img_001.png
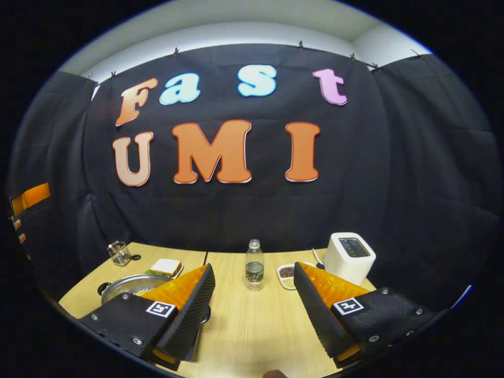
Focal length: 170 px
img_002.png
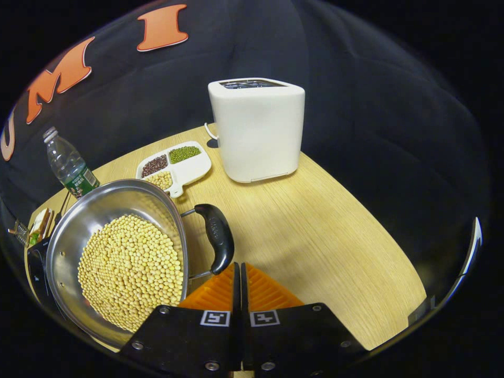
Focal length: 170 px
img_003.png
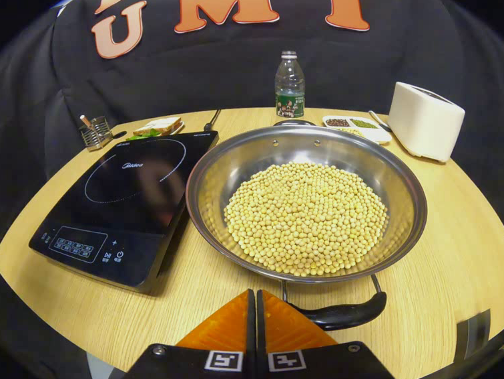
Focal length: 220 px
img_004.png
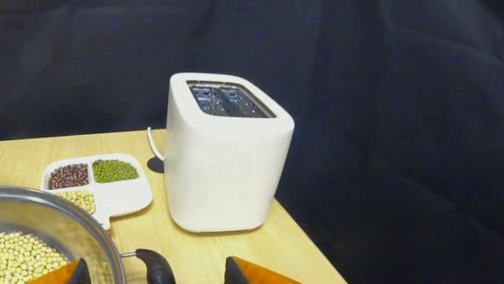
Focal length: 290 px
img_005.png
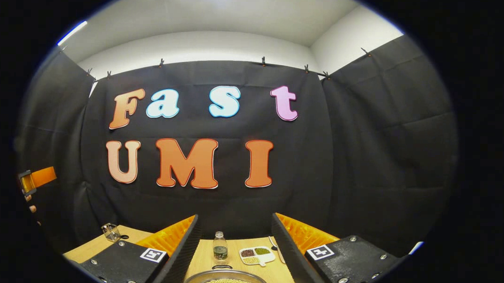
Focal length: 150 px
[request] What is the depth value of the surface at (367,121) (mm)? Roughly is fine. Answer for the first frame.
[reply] Measured from the camera, the surface at (367,121) is 658 millimetres away.
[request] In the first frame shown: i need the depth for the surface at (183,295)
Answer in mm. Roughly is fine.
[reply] The camera sees the surface at (183,295) at a depth of 84 millimetres.
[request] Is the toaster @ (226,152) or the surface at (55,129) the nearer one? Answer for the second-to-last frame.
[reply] Comparing the toaster @ (226,152) with the surface at (55,129), the nearer to the camera is the toaster @ (226,152).
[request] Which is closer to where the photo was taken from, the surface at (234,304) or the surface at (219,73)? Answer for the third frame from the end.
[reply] Of the two, the surface at (234,304) and the surface at (219,73), the one nearest the camera is the surface at (234,304).
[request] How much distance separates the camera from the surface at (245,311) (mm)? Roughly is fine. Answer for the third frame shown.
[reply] Measured from the camera, the surface at (245,311) is 105 millimetres away.
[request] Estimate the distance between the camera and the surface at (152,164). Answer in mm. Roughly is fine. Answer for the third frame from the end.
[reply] Looking through the camera, the surface at (152,164) is about 293 millimetres away.
